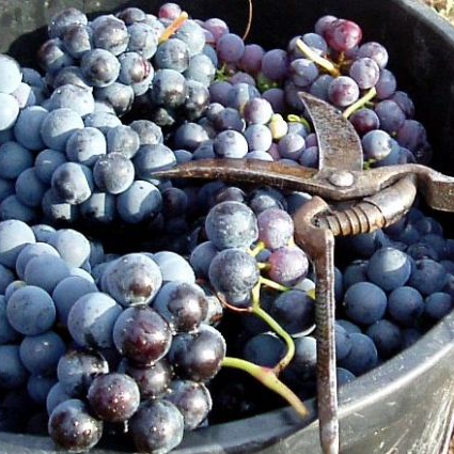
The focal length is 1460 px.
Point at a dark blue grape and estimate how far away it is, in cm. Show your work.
Location: (93, 319)
Endpoints: (83, 346), (103, 293)
Span in the image = √((103 − 83)² + (346 − 293)²) = 57 px
Physical span ≈ 1.5 cm
Distance from the camera = focal length × physical span ÷ span in the image = 1460 × 1.5 ÷ 57 = 38.4 cm
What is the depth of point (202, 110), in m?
0.510
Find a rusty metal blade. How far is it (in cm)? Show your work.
Location: (249, 174)
Endpoints: (155, 172), (330, 185)
Span in the image = √((330 − 155)² + (185 − 172)²) = 175 px
Physical span ≈ 5.5 cm
Distance from the camera = focal length × physical span ÷ span in the image = 1460 × 5.5 ÷ 175 = 45.9 cm
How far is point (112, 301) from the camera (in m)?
0.396
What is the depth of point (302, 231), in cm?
43.2
